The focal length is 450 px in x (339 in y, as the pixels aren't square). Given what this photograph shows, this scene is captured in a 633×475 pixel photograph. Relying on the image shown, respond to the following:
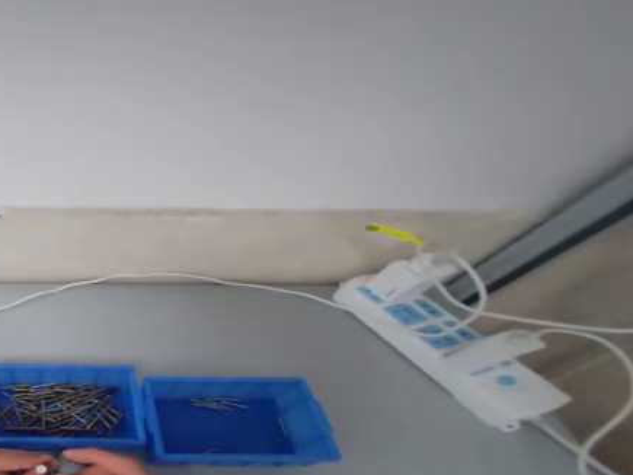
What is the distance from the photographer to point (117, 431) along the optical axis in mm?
361

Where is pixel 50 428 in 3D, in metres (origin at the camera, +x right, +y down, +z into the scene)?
(-0.191, 0.208, 0.330)

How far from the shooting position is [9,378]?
348mm

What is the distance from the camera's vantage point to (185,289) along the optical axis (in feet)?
1.839

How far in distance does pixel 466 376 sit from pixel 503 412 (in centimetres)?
5.2

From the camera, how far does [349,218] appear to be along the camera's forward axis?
600 mm

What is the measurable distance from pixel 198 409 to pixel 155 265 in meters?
0.208

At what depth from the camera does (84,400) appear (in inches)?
14.55

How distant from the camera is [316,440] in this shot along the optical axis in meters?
0.414

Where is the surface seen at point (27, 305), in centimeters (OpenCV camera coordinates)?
(-27.7, 7.8, 44.9)

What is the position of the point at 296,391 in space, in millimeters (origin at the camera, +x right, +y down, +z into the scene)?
(0, 175, 447)

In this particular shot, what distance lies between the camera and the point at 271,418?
1.494ft

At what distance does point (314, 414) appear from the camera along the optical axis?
0.429m

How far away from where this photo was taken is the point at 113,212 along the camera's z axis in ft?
1.505
